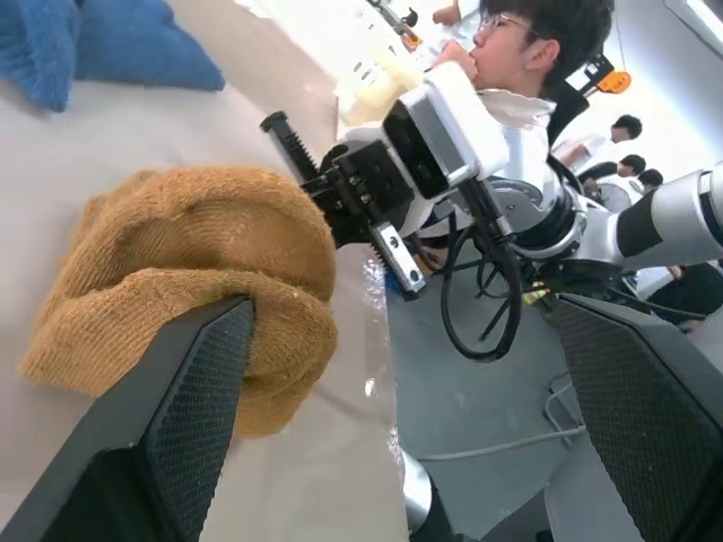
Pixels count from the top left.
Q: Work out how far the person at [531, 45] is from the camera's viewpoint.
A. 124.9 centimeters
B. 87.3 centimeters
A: B.
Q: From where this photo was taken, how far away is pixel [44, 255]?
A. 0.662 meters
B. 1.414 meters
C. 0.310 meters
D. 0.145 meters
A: D.
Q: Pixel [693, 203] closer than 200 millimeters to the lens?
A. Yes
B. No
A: B.
